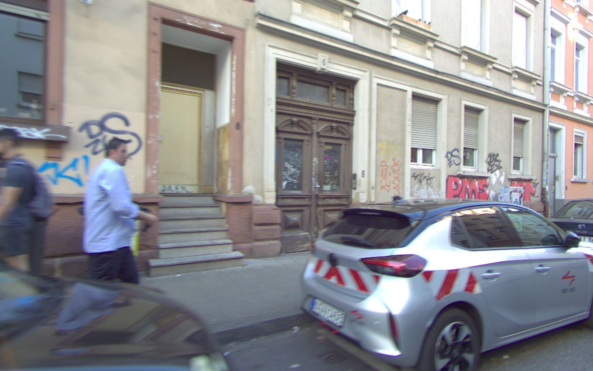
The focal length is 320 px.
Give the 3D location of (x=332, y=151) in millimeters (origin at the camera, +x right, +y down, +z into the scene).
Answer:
(888, -816, 8100)

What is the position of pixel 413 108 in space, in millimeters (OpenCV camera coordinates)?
(3060, -1946, 8441)

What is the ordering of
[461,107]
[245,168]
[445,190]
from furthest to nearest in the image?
[461,107], [445,190], [245,168]

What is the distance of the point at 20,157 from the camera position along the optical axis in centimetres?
323

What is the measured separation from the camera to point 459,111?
9077 millimetres

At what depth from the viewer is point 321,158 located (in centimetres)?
722

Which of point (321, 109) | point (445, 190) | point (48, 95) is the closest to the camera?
point (48, 95)

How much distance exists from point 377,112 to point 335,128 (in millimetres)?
1176

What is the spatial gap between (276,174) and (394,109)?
3.48 metres

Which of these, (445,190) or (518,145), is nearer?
(445,190)

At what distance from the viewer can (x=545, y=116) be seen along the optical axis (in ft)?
38.8

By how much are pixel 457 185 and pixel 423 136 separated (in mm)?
1783

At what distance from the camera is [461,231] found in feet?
9.19

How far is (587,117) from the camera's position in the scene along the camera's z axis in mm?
13480

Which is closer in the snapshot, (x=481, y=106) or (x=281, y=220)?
(x=281, y=220)

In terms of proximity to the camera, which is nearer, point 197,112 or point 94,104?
point 94,104

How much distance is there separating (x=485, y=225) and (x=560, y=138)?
502 inches

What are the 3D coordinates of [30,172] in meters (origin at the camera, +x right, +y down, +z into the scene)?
(-2.58, -0.12, 3.17)

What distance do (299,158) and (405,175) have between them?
2.97 m

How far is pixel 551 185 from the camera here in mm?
12467

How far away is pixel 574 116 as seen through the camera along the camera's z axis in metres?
12.9

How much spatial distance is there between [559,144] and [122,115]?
1497 cm

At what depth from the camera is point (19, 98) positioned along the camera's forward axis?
8.21m
